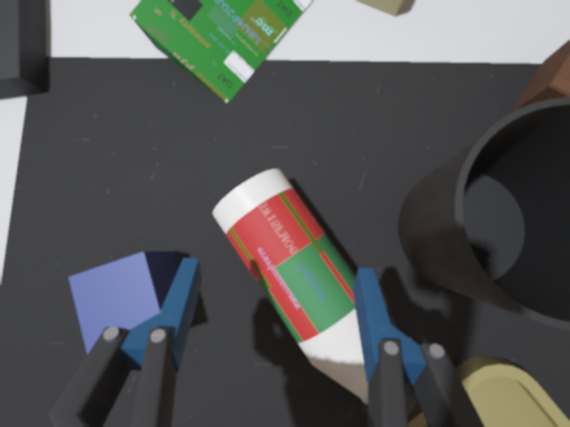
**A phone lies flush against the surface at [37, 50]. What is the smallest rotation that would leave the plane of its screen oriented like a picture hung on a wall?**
~0°

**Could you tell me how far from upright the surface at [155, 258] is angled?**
~0°

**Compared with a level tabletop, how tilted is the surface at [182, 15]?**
~28°

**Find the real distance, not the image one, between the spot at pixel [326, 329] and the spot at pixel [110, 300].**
~124 mm

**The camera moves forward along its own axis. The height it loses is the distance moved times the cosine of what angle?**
~8°

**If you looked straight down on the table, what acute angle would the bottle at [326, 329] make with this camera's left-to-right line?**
~55°

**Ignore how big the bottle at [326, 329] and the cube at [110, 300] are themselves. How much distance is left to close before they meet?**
~42 mm

